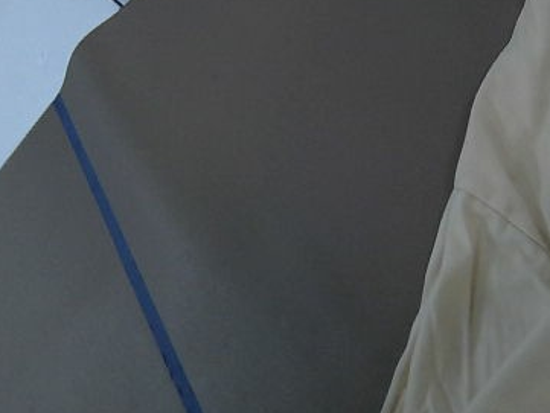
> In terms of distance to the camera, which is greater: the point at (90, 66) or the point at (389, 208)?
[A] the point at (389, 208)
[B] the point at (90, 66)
B
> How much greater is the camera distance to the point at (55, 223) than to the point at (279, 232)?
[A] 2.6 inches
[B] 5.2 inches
B
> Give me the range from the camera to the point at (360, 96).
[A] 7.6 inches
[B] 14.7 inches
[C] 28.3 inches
B
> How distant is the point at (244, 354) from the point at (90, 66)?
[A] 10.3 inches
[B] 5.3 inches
A
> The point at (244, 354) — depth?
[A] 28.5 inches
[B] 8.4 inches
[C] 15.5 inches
C
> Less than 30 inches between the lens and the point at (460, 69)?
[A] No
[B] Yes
B
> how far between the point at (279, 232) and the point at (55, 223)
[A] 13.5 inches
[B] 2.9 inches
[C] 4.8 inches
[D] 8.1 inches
D
